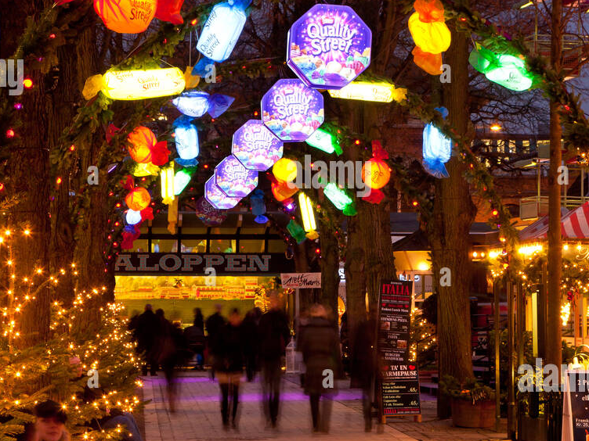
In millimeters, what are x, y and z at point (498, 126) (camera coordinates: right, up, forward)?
(6121, 2831, 32553)

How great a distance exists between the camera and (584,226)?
1801 centimetres

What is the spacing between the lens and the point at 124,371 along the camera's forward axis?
1635cm

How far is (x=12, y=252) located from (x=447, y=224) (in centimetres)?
1084

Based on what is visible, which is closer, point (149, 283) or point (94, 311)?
point (94, 311)

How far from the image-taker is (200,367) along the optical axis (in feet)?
129

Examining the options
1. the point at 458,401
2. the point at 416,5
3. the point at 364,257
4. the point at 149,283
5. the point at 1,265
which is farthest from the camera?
the point at 149,283

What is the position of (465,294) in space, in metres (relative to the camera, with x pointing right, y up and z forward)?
(3.26, -1.41, 20.73)

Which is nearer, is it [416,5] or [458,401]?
[416,5]

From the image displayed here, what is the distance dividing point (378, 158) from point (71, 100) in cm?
591

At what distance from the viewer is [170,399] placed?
2331 centimetres

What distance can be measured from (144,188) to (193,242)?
22.7 meters

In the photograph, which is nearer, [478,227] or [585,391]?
[585,391]

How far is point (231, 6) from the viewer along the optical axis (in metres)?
13.6

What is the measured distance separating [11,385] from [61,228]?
879 cm

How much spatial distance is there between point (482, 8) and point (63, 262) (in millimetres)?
14270

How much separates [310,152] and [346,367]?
27.0 feet

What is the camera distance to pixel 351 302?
26.9 metres

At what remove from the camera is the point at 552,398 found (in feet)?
42.5

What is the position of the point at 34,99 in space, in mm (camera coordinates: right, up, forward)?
(-2733, 1275, 11583)

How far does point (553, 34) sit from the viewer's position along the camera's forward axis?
49.2 ft

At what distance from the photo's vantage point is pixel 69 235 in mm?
16366

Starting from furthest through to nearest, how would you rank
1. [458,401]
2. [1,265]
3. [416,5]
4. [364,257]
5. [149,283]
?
[149,283] > [364,257] > [458,401] > [416,5] > [1,265]
